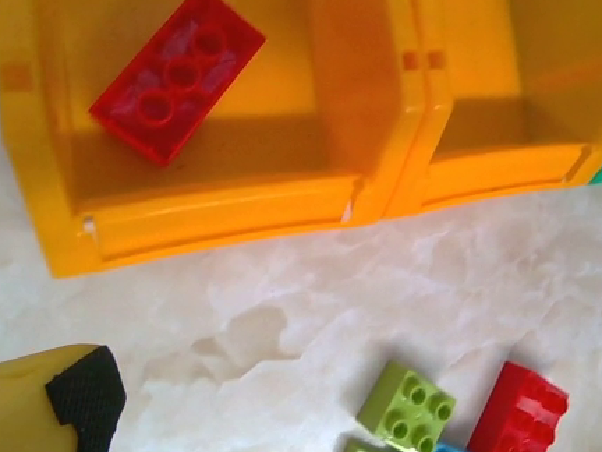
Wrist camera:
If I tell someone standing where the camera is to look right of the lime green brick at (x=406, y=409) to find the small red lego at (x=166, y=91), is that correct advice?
No
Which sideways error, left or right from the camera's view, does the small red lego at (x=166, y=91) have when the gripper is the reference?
Left
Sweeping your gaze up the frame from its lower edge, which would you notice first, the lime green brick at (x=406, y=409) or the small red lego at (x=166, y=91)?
The lime green brick
